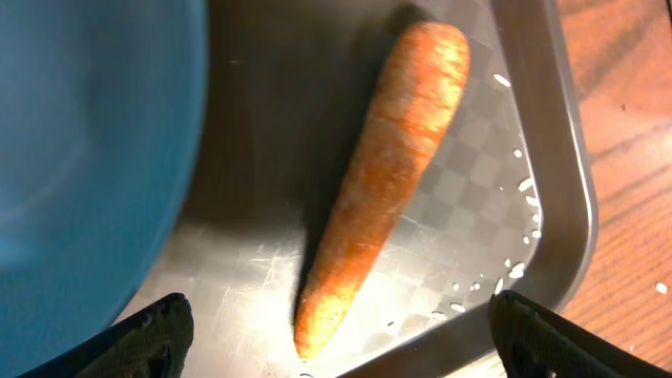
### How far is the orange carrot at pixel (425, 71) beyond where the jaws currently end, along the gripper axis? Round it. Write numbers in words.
Four centimetres

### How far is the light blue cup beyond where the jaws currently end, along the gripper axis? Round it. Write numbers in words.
Five centimetres

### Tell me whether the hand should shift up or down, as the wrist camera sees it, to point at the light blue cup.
Up

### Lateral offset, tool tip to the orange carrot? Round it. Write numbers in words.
Right by three centimetres

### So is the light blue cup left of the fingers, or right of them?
Left

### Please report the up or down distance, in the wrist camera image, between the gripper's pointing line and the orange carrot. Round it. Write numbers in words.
Up by six centimetres

